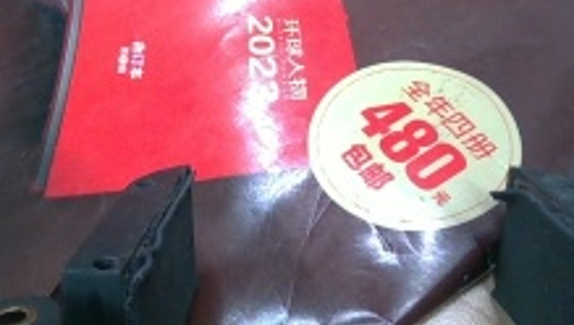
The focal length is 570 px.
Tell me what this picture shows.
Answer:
A close view of a glossy dark brown surface with a red printed panel reading 2023 and a round pale yellow sticker reading 480, with black gripper fingers at the lower edges.
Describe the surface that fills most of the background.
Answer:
shiny dark brown surface
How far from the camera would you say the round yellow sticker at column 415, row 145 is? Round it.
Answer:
5 inches.
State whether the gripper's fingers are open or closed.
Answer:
open
